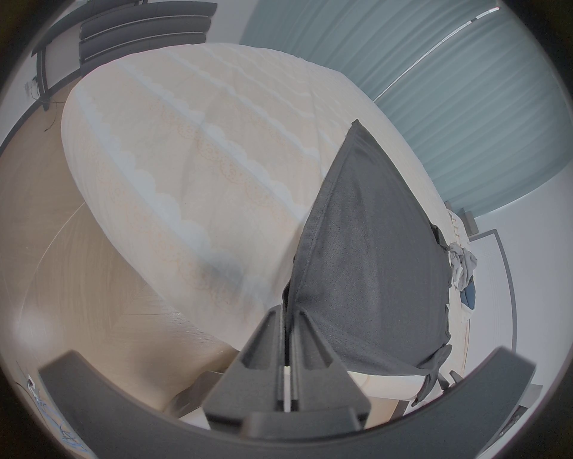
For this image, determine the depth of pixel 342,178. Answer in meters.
Approximately 0.192 m.
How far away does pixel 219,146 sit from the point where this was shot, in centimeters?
12.1 cm.
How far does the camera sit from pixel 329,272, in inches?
About 5.3 in.
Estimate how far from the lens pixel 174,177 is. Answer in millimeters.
97 mm.
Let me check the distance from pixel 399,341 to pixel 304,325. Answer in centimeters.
I'd say 21.2 cm.
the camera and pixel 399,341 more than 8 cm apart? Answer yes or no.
yes
